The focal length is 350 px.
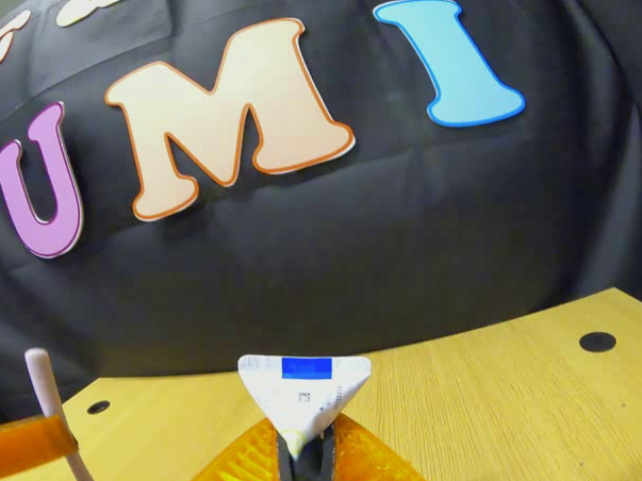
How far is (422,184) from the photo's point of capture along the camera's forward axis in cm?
50.3

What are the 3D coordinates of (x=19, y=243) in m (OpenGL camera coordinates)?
(-0.691, 0.017, -0.566)

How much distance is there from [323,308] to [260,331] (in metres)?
0.12

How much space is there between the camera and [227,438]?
0.35m

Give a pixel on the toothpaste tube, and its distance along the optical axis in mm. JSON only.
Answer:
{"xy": [306, 396], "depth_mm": 103}

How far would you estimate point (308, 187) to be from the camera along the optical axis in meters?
0.53

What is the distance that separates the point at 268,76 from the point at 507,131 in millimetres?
402

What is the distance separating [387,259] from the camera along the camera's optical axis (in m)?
0.52

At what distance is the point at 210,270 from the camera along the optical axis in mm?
553

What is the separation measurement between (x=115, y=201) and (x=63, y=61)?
1.505ft

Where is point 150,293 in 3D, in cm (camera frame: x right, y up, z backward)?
(-31.1, -10.4, -56.5)

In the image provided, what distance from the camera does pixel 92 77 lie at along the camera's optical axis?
516 mm

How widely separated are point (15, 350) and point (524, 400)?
3.434ft

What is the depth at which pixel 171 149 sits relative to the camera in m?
0.53

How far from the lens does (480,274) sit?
0.51 metres
